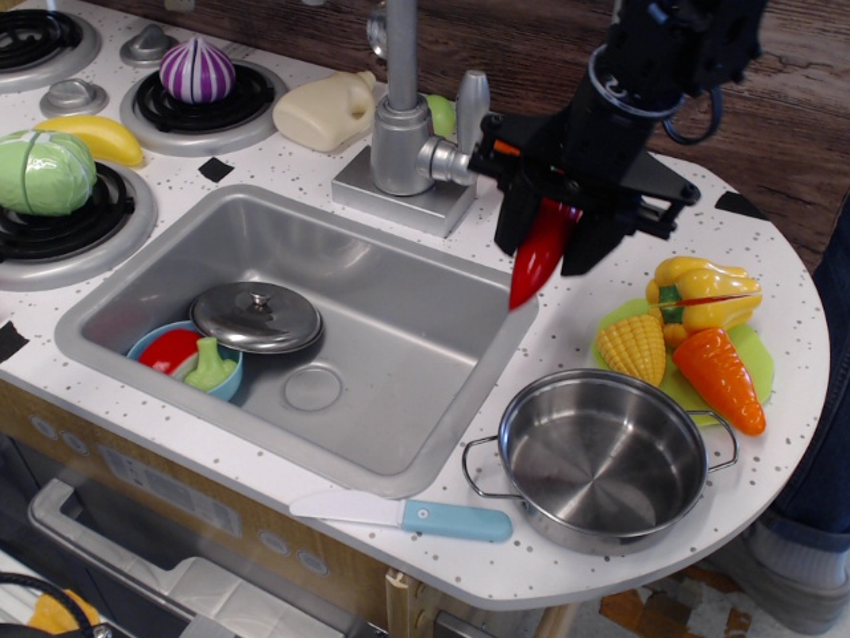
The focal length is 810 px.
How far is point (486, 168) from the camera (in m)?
0.37
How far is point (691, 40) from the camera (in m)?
0.29
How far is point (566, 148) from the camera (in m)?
0.35
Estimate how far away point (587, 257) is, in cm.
38.9
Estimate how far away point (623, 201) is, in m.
0.37
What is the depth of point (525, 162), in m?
0.36
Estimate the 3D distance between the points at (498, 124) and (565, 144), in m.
0.03
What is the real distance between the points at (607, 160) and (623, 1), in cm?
6.4
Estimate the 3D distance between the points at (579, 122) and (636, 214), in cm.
5.6
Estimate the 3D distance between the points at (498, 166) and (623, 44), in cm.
8.2
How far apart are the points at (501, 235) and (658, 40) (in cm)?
12.4
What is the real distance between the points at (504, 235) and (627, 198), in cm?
6.1
